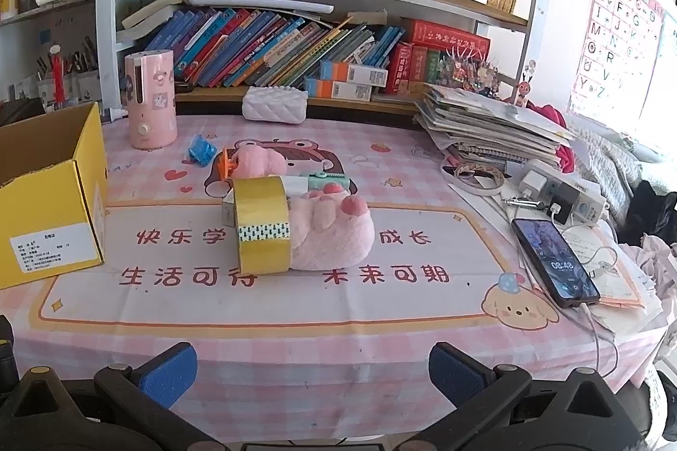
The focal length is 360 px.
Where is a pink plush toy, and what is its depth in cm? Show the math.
Location: (330, 221)
Opposite edges: (290, 227), (373, 225)
Size in pixels = sqrt((373 - 290)^2 + (227 - 225)^2) = 83 px
Actual size: about 7.3 cm
Distance from the camera = focal length * actual size / size in pixels = 360 * 7.3 / 83 = 31.7 cm
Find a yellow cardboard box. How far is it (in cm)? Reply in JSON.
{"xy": [22, 191], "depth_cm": 24.0}
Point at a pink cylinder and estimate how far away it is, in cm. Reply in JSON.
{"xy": [148, 69], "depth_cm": 46.1}
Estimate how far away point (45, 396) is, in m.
0.069
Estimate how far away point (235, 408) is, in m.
0.288
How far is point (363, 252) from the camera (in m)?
0.327
